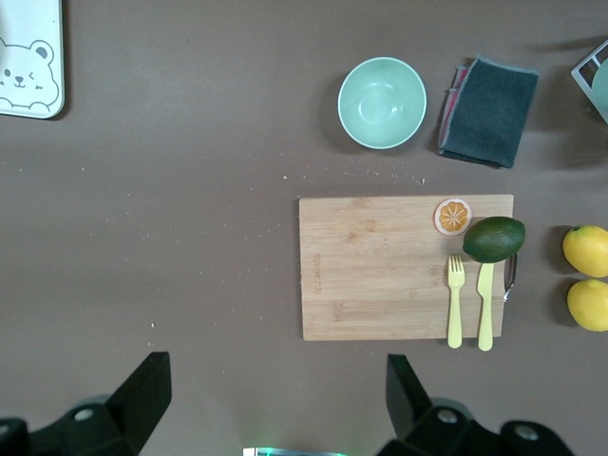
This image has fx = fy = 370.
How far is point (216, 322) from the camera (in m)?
0.625
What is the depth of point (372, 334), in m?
0.607
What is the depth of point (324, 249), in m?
0.579
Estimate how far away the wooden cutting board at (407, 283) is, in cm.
61.7
